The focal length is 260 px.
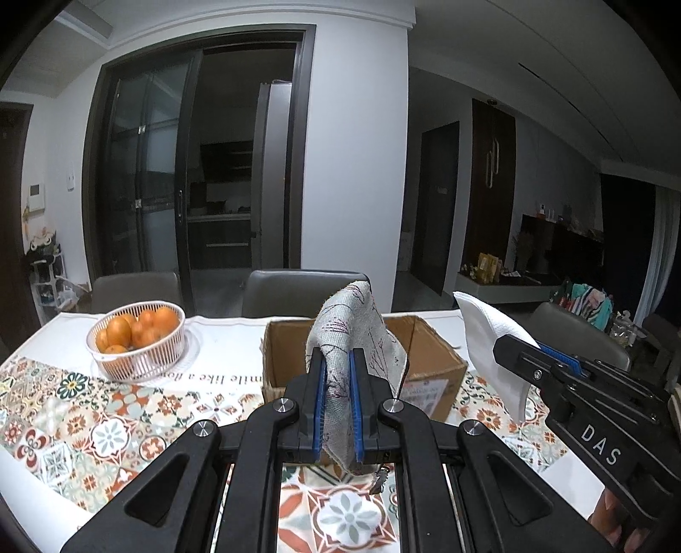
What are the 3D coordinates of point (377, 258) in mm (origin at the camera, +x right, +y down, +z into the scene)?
(241, -185, 1544)

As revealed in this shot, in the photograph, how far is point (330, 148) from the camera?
50.21 inches

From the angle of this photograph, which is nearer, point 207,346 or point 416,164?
point 207,346

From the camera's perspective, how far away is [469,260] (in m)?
2.500

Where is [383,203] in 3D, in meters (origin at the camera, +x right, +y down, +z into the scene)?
(0.264, -0.491, 1.435)

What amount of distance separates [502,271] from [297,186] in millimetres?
2280

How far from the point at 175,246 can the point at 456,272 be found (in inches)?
103.00

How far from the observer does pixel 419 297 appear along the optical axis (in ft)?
9.372

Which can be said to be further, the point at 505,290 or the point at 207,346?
the point at 505,290

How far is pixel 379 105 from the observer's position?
1218 millimetres

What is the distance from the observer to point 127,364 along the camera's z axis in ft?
1.174

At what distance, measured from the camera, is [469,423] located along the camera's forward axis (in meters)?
0.065

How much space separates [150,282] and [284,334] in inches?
22.48

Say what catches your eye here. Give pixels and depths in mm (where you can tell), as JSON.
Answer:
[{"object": "patterned tablecloth", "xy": [85, 425]}, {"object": "open cardboard box", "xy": [429, 361], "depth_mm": 358}, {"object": "white cloth", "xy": [489, 340], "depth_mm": 150}]

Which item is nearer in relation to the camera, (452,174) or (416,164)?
(452,174)

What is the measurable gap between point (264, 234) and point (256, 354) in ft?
3.900

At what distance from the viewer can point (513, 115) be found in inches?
78.35

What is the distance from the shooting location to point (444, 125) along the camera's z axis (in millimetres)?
2510
